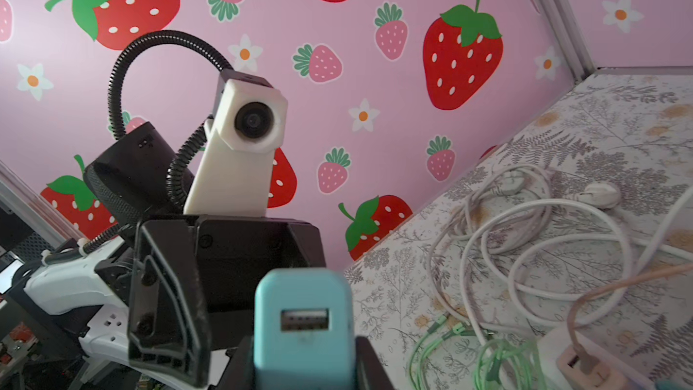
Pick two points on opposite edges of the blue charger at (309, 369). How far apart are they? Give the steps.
Physical size ≈ 2.5 cm
Opposite edges: (255, 369), (355, 369)
Size in the image = 355 - 255 = 100 px
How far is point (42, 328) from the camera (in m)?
0.402
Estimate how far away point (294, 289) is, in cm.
8.4
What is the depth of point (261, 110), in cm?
18.1
